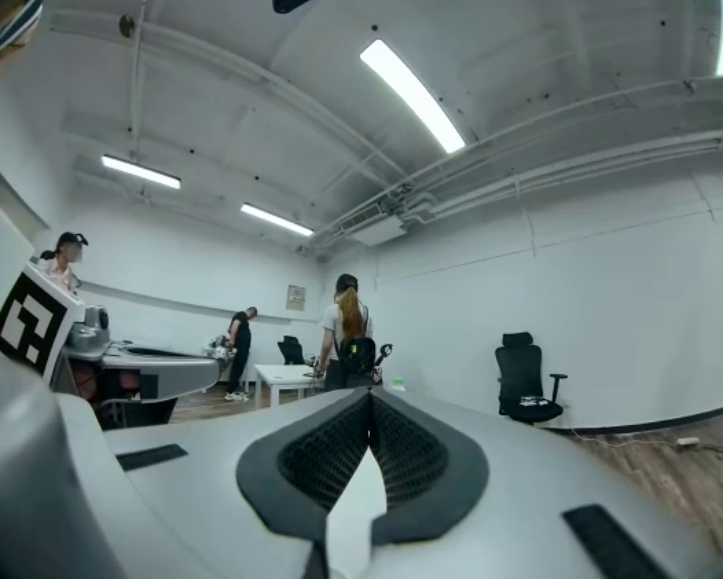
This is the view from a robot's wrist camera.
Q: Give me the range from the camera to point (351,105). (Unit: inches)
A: 74.0 in
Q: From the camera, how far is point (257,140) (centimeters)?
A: 218.5 cm
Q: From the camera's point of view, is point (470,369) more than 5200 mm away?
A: no
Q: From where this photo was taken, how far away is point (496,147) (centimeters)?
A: 193.0 cm
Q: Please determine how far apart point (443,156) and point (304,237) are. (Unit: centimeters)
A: 304.7 cm
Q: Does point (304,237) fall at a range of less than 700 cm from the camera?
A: yes
